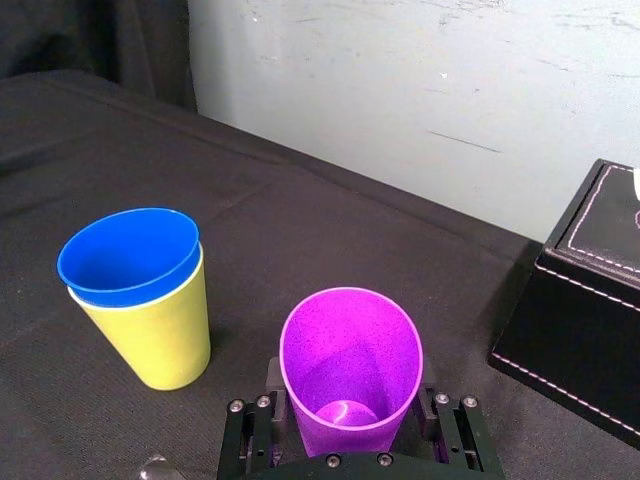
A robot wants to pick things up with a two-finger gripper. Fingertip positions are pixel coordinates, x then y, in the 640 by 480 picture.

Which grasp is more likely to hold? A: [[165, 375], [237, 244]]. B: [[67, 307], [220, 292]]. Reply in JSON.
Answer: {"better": "B", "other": "slips"}

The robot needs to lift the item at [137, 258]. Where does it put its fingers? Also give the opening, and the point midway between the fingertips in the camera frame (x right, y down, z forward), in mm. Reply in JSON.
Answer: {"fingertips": [[56, 322], [224, 260]], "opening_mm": 86, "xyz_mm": [-92, 22, 206]}

